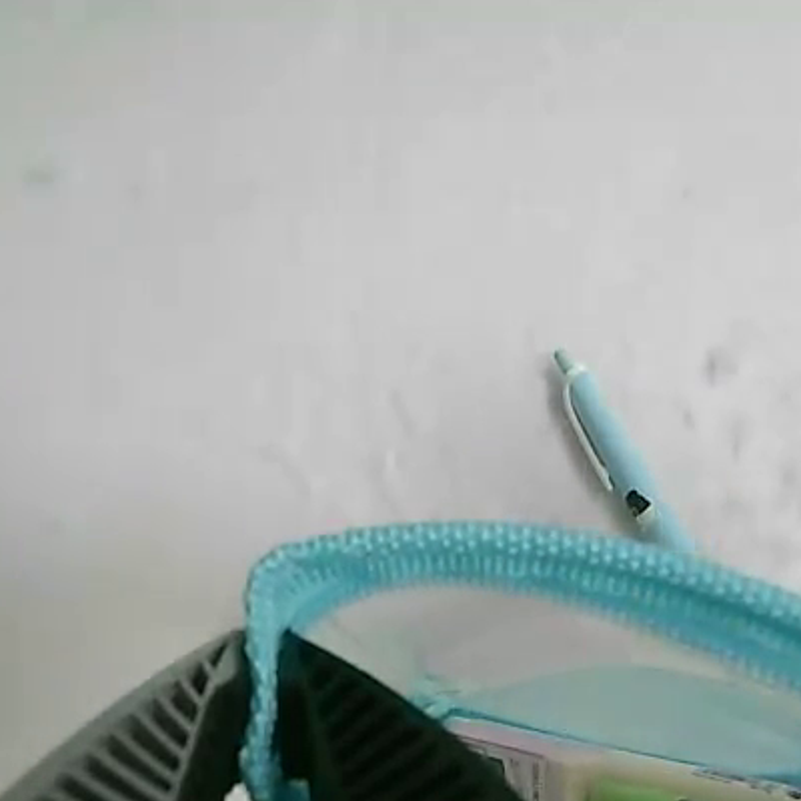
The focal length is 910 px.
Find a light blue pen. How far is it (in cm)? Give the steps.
Pixel: (623, 475)
Edge pixels: (555, 360), (667, 545)
Span in pixels = √((667 − 555)² + (545 − 360)²) = 216 px
Real span ≈ 6.5 cm
Depth = focal length × real span ÷ span in pixels = 910 × 6.5 ÷ 216 = 27.4 cm
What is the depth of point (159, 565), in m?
0.30
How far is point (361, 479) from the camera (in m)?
0.29
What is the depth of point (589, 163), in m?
0.30
